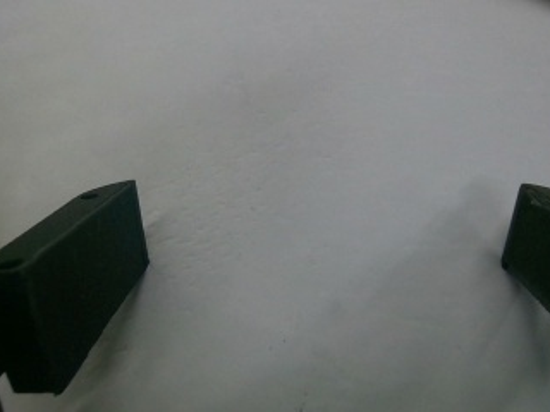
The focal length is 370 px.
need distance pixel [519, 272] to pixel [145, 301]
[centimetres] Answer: about 9.0 cm
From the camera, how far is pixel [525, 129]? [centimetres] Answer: about 11.3 cm
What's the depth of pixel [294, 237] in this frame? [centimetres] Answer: about 10.1 cm
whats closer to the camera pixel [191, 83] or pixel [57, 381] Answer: pixel [57, 381]
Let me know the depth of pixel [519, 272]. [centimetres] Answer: about 8.2 cm
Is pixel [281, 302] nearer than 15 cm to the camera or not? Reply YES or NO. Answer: YES
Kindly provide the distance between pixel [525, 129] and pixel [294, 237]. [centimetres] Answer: about 8.2 cm
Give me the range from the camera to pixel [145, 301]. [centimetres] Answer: about 9.5 cm
